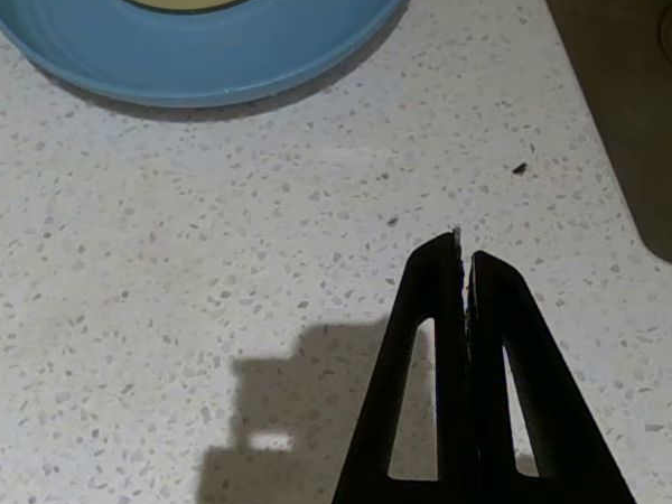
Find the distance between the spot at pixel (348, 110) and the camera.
12.7 in
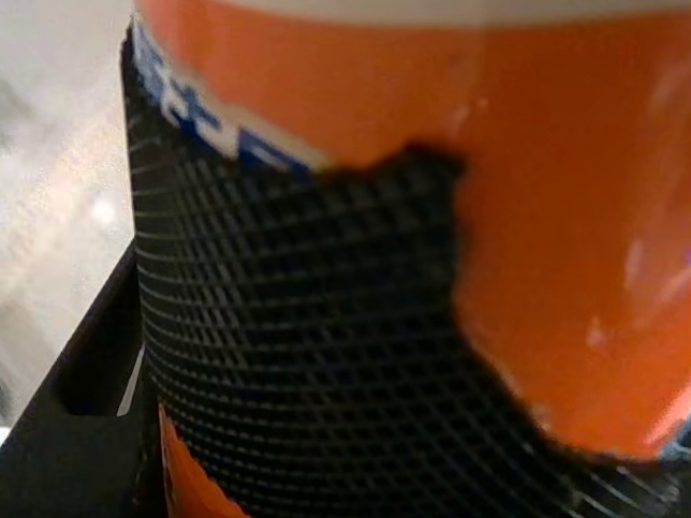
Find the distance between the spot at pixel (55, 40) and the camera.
16.3 in
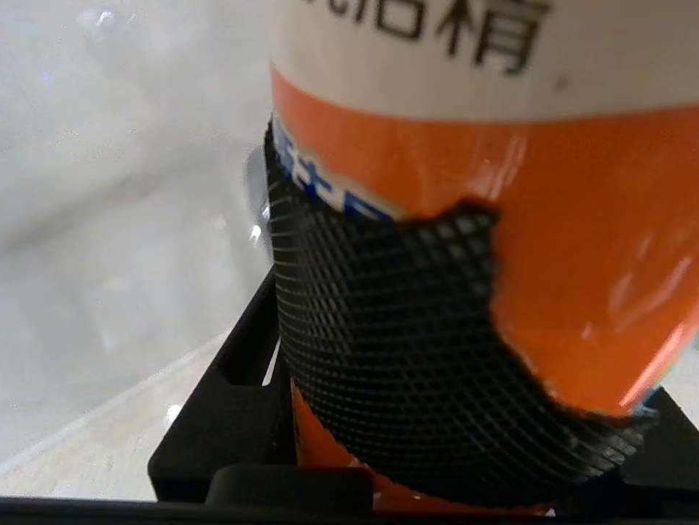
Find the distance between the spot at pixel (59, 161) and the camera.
12.9 in
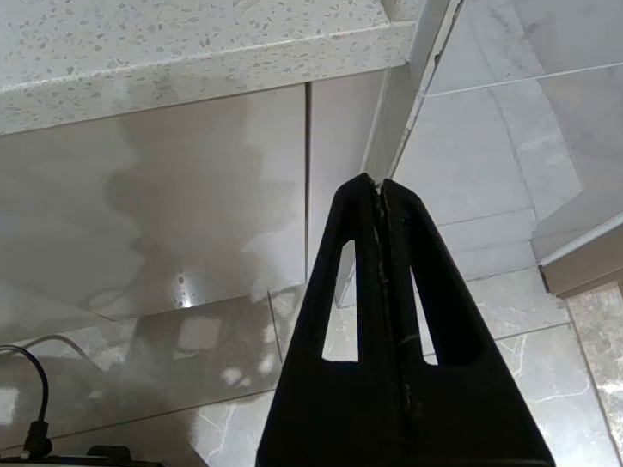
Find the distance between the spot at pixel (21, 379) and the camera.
36.2 in
